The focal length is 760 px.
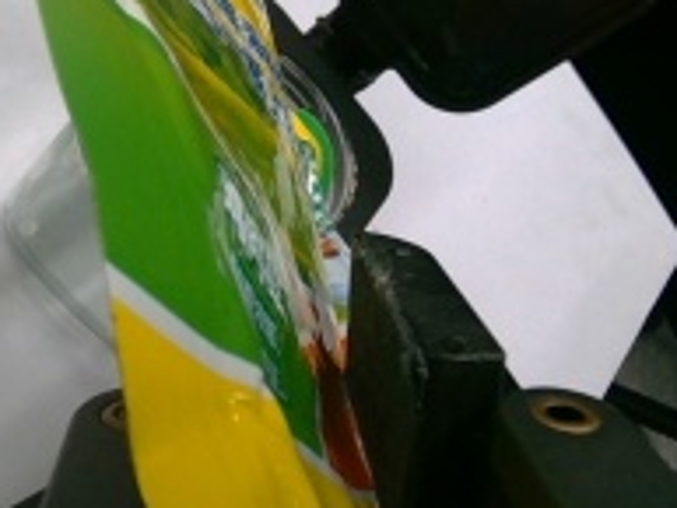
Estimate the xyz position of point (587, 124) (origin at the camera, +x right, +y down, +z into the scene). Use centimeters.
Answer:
(13.8, -7.3, 46.1)

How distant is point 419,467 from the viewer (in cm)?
8.3

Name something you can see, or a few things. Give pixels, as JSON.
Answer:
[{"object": "pouch", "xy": [215, 394]}, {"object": "clear round container", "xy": [57, 225]}]

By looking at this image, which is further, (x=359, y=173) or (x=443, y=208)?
(x=443, y=208)

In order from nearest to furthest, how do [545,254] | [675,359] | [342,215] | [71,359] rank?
1. [342,215]
2. [71,359]
3. [545,254]
4. [675,359]

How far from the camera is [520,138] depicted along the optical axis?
41.7cm

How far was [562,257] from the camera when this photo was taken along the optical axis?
41.0 centimetres

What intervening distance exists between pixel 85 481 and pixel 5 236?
181 mm

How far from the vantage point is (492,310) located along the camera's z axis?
364mm

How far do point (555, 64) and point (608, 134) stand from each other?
283 millimetres

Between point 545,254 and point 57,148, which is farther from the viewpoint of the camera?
point 545,254

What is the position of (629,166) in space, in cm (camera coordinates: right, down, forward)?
(16.7, -5.0, 47.6)

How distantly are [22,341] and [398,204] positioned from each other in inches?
7.05

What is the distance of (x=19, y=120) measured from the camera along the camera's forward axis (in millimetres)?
238

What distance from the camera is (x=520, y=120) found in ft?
1.380

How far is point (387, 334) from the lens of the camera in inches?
3.55

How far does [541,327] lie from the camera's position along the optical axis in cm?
38.3

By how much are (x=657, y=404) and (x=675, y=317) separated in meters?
0.156
